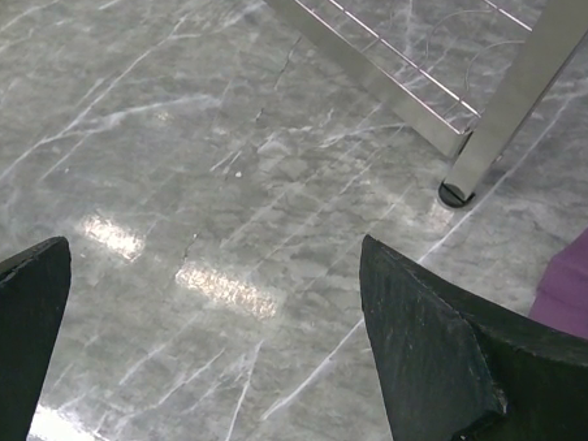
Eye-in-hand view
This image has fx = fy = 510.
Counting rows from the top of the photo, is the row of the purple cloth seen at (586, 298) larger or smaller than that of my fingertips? Larger.
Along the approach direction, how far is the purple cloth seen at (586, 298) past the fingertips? 0.071 m.
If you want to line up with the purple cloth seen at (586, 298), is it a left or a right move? Right.
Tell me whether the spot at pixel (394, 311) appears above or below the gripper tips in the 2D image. Below.
